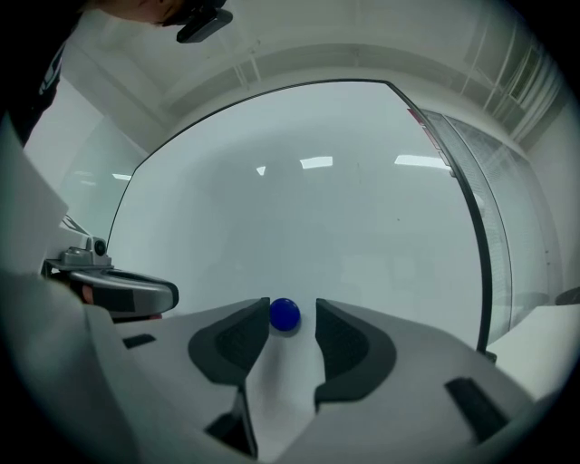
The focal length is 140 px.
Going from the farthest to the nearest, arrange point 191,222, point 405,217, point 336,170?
point 191,222 → point 336,170 → point 405,217

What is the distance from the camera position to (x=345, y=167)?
15.4 cm

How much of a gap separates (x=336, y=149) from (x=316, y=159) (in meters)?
0.033

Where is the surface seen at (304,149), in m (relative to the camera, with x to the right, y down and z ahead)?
(0.020, -0.116, 0.179)

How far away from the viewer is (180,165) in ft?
0.872

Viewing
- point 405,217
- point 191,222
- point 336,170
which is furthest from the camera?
point 191,222

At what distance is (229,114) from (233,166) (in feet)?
0.781

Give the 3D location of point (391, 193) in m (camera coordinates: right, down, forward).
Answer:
(0.112, -0.042, 0.129)

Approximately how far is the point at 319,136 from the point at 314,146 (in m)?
0.024

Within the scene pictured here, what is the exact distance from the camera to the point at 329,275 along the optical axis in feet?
0.414

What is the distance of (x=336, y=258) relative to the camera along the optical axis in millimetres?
129

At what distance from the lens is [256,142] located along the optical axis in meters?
0.209

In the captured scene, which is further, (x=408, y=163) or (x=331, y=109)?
(x=331, y=109)

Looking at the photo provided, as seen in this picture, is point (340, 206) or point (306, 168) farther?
point (306, 168)

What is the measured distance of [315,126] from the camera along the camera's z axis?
7.49 inches

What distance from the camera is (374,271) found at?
115mm

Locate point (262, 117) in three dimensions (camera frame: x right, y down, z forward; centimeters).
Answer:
(-6.0, -23.9, 23.6)

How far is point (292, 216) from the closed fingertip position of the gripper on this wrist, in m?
0.086

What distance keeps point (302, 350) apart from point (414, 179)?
0.743 feet

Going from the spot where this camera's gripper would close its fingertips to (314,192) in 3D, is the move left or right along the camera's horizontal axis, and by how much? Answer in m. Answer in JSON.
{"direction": "right", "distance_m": 0.035}

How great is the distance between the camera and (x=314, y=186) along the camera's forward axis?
0.159 metres

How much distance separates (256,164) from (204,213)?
0.109 m

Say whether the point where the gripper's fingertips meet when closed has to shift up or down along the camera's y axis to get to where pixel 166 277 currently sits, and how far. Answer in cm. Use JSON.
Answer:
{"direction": "down", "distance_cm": 2.6}

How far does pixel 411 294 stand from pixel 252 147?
0.963ft

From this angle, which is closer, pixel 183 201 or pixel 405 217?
pixel 405 217

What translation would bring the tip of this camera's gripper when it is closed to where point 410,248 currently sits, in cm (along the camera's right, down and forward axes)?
(12.4, -3.6, 0.2)

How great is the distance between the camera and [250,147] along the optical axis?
0.684 feet
